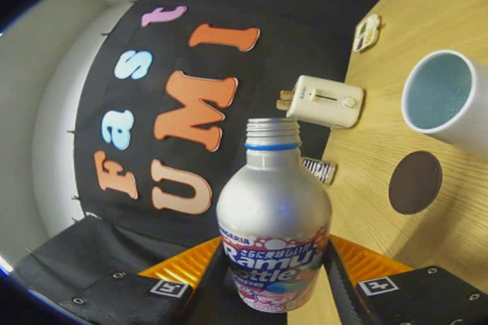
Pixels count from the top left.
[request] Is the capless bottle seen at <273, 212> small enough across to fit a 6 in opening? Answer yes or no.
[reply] yes
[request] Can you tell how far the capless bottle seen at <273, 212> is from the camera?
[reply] Roughly 9.8 cm.
